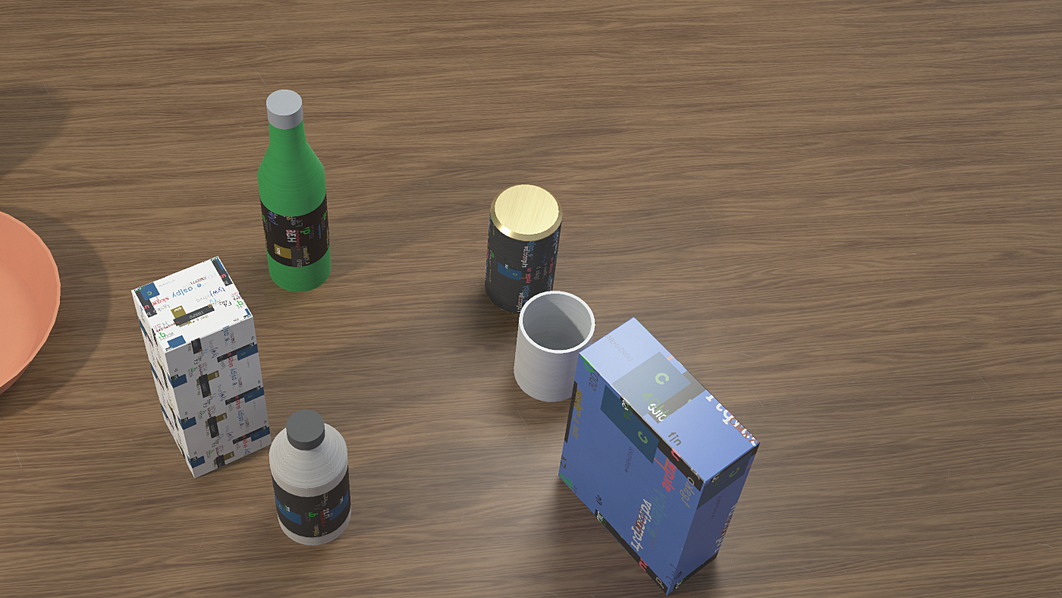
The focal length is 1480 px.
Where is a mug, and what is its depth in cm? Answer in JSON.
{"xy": [551, 331], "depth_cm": 138.4}
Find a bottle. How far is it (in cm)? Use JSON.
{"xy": [293, 199], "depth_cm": 130.5}
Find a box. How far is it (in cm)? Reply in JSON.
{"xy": [653, 454], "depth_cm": 114.2}
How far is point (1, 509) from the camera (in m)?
1.26
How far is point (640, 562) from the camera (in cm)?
126.7
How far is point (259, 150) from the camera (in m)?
1.52
